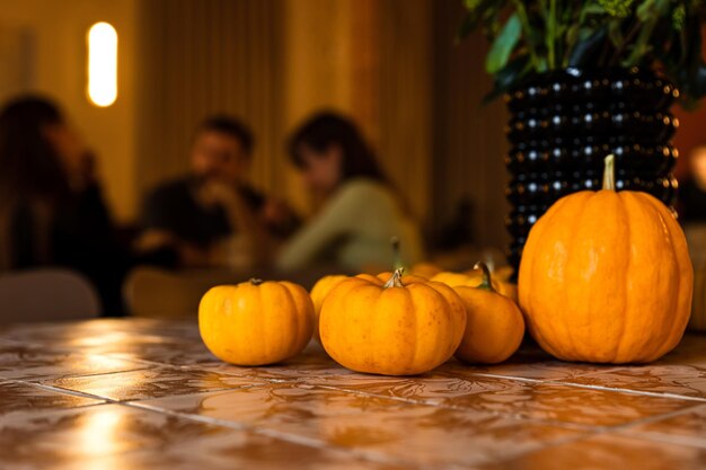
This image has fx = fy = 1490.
sensor-to-light green sweater distance ... 4.96m
